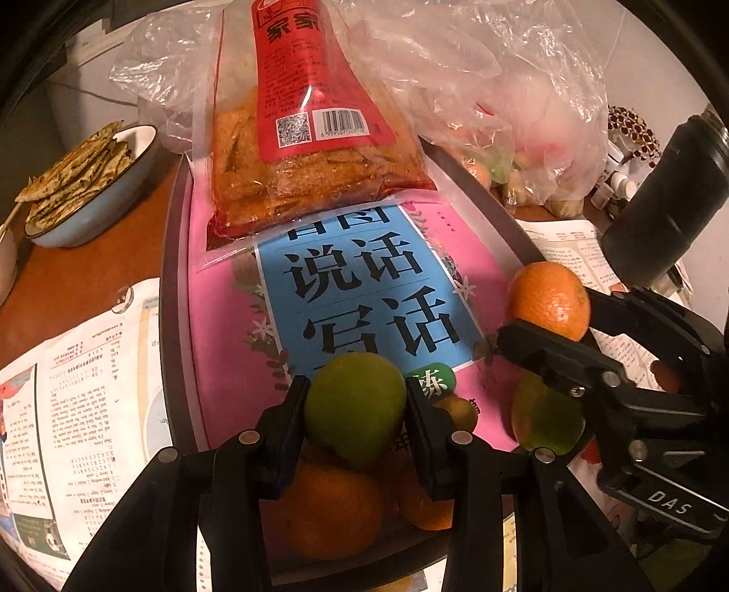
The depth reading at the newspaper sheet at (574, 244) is 0.25 metres.
